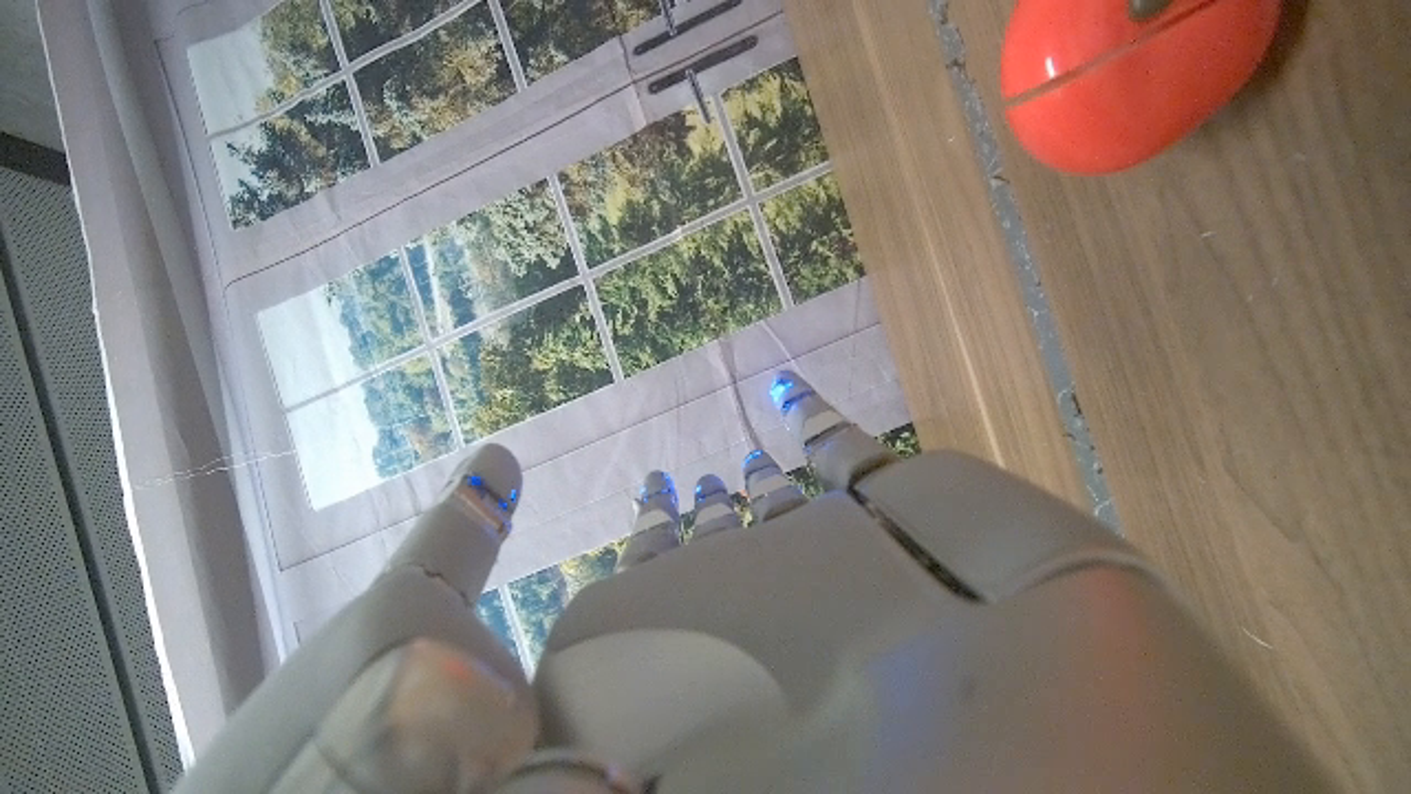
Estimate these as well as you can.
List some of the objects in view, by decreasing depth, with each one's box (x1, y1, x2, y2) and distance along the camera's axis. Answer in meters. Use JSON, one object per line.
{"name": "window print curtain", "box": [165, 0, 908, 668], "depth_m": 0.549}
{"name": "red computer mouse", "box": [1001, 0, 1279, 174], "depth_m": 0.126}

